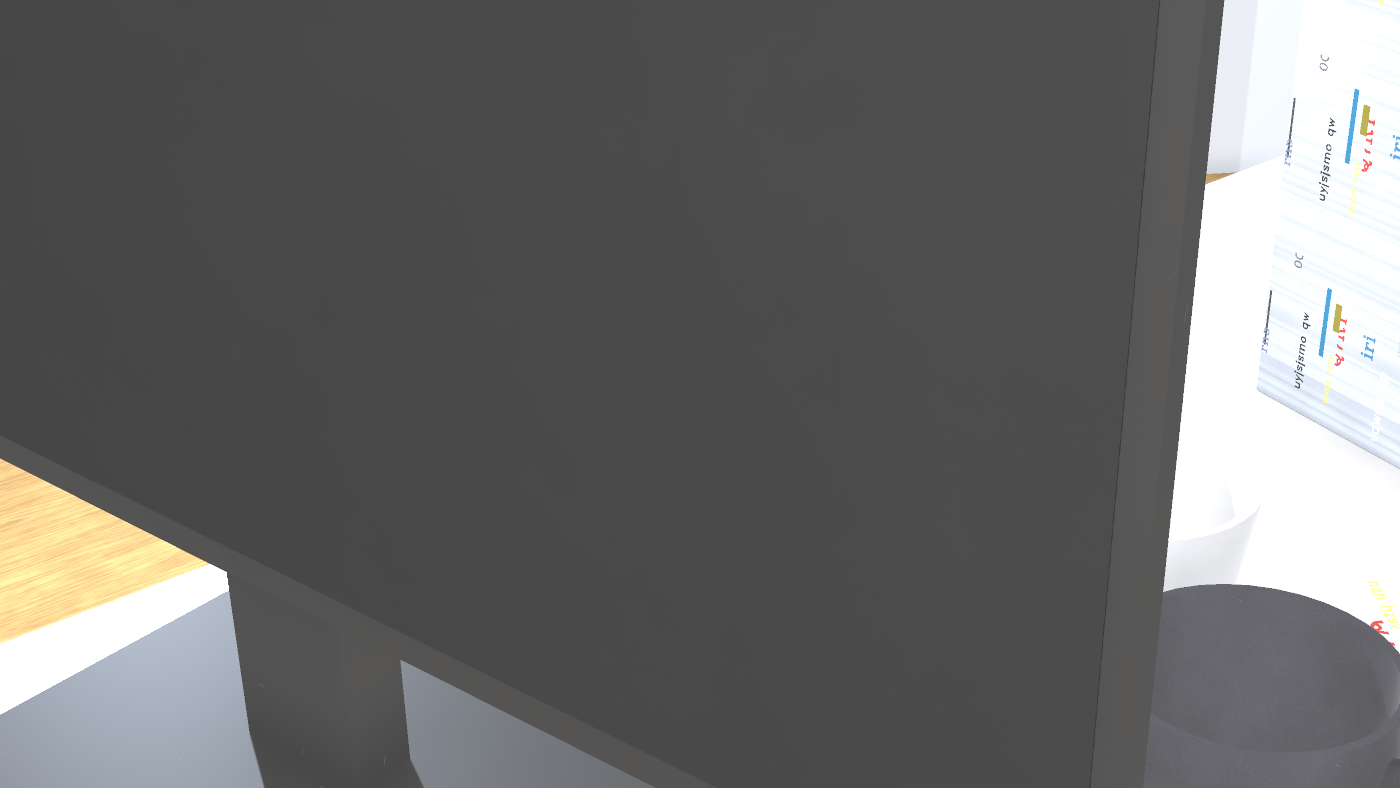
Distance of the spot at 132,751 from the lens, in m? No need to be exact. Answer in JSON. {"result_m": 0.71}
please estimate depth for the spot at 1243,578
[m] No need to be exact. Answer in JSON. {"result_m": 0.81}
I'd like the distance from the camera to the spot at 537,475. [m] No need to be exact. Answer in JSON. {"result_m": 0.54}
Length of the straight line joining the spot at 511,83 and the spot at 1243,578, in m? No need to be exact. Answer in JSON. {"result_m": 0.44}
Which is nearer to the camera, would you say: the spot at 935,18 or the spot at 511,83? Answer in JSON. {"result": "spot at 935,18"}
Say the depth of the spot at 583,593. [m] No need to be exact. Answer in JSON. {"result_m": 0.55}
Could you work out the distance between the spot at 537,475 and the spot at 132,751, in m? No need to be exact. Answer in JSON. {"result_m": 0.25}
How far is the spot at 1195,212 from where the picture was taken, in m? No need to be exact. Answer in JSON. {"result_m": 0.39}
